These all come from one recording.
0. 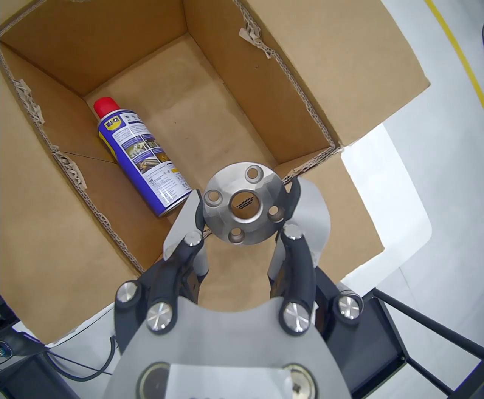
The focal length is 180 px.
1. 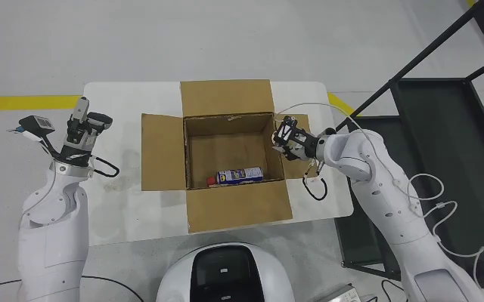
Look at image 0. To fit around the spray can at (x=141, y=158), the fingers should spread 6 centimeters.
